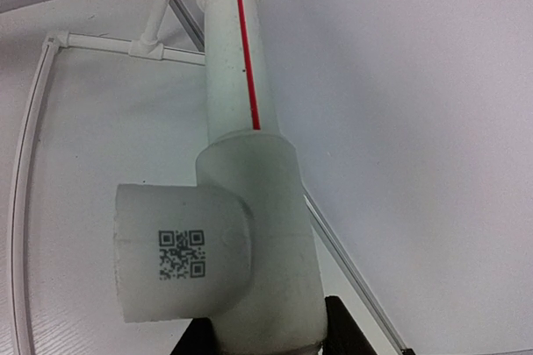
Q: Would the jaws have to travel up or down in the wrist-cam image to be aimed directly at the white pipe tee at (255, 244)?
A: Up.
